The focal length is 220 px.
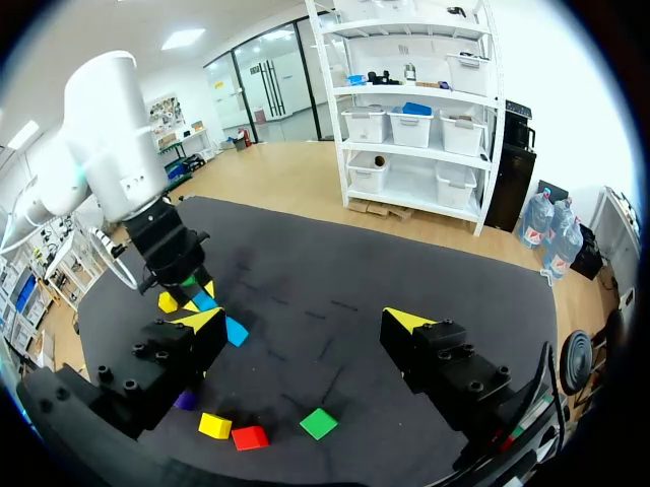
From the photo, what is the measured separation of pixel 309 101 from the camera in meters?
2.983

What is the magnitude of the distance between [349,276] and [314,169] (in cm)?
232.4

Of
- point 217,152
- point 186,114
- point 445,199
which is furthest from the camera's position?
point 217,152

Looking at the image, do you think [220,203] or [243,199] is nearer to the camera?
[220,203]

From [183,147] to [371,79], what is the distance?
3564 mm

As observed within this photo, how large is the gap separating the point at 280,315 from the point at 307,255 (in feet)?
0.439

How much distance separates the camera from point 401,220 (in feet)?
5.055

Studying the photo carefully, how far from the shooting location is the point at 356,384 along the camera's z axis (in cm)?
22.1

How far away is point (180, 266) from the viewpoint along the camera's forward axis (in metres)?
0.199

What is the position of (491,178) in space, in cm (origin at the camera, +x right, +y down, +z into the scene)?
(116.2, -37.4, 98.2)

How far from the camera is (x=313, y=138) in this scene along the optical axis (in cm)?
342.9

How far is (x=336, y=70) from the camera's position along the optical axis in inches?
58.13

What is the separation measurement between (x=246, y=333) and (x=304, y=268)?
0.158m

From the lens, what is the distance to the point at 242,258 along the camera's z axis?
17.43 inches

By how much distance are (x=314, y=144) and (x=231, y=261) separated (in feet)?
10.681

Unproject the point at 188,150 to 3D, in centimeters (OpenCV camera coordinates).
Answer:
(-233.3, -163.2, 338.8)

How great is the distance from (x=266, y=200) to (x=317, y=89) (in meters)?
2.075

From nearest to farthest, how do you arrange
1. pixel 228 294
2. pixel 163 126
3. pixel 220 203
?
1. pixel 228 294
2. pixel 220 203
3. pixel 163 126

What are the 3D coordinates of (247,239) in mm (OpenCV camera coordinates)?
(-148, 9, 488)

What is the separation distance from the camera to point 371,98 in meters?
1.457

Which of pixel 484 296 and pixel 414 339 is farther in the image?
pixel 484 296

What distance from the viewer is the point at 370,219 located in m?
1.629
